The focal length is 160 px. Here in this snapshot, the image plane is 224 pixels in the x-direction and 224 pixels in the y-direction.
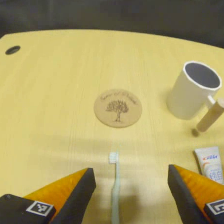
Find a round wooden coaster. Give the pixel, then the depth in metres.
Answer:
[118,107], 0.334 metres

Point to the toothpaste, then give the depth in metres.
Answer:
(211,163), 0.228 metres

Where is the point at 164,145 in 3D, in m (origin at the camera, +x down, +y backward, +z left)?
(0.074, -0.283, -0.099)

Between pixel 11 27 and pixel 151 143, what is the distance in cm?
93.3

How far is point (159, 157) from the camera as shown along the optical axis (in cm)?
26.6

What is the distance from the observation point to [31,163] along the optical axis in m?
0.246

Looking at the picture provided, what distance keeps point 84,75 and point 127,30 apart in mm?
440

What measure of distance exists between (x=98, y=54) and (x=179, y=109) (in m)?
0.324

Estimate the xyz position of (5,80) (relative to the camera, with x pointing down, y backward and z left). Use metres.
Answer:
(-0.096, -0.386, 0.329)

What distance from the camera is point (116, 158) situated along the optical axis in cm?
26.6

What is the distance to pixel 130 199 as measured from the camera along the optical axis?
0.217 meters

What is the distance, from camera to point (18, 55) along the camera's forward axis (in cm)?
46.4

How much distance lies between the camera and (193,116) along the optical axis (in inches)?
12.30

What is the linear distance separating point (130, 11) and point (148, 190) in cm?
74.8

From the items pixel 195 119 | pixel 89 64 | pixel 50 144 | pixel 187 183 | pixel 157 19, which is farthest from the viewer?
pixel 157 19

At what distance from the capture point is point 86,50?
1.582 feet

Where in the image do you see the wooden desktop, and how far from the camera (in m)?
(24, 115), 0.317 m

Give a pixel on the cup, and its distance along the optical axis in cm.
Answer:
[192, 87], 25.3 cm

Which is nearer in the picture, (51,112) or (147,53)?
(51,112)

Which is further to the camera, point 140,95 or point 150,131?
point 140,95

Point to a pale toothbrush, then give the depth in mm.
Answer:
[115,193], 222 mm

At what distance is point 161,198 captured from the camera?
0.217m
